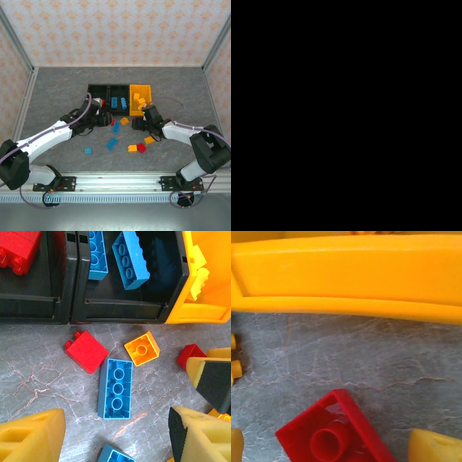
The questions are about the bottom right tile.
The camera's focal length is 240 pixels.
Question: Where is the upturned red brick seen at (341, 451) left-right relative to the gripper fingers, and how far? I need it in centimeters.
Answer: 0.6 cm right

